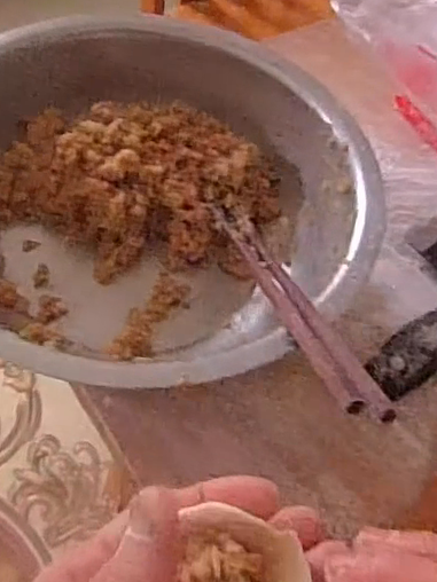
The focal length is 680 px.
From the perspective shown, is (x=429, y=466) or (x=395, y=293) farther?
(x=395, y=293)

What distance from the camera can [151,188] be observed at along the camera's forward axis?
43.1 centimetres

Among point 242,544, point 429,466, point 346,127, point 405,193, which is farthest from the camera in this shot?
point 405,193

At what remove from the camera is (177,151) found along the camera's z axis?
450 millimetres

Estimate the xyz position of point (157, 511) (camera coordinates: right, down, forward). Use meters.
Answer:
(-0.020, 0.069, 0.224)

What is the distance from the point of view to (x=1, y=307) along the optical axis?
0.402 metres

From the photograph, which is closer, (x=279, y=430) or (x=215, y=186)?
(x=279, y=430)

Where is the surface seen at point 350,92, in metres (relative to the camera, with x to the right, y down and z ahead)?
(0.112, -0.170, 0.578)

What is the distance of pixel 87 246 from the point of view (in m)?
0.440

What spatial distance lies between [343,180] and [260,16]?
0.993 meters

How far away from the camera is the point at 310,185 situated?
45.0 centimetres

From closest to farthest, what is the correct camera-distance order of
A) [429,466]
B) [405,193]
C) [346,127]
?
[429,466]
[346,127]
[405,193]

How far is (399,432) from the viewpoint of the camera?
1.326ft

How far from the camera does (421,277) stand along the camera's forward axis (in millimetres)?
467

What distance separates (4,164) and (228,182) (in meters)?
0.149

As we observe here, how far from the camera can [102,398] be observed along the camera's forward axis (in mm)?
383

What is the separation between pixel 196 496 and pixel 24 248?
0.776ft

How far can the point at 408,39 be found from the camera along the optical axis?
56.2 centimetres

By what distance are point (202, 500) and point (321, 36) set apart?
1.562 feet

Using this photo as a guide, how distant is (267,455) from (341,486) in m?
0.041

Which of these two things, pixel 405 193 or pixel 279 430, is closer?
pixel 279 430

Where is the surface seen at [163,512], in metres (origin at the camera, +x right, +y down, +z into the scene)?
(-0.018, 0.069, 0.225)

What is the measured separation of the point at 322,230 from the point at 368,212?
1.69 inches
